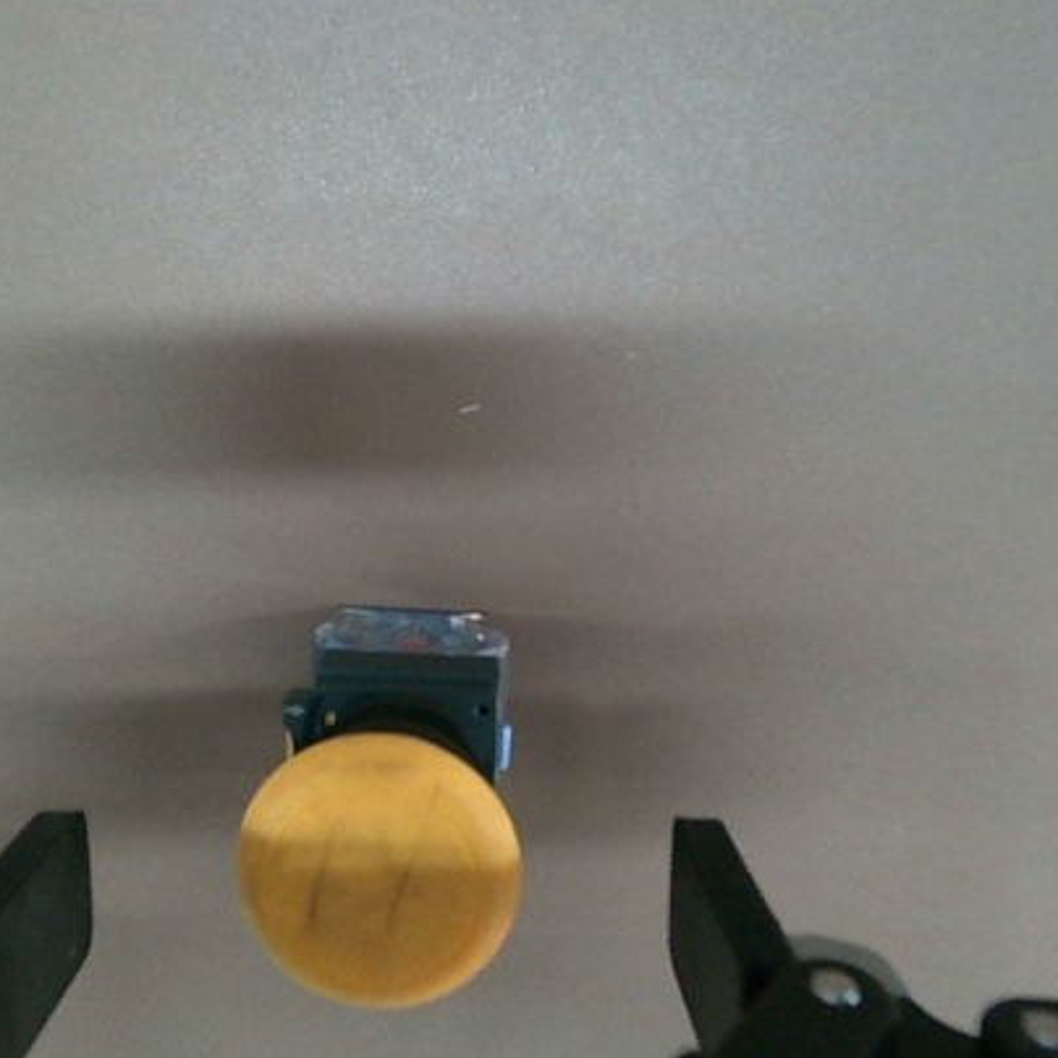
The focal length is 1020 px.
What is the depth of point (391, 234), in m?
0.195
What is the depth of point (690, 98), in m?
0.192
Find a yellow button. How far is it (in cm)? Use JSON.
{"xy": [378, 841], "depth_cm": 13.3}
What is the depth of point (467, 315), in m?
0.198
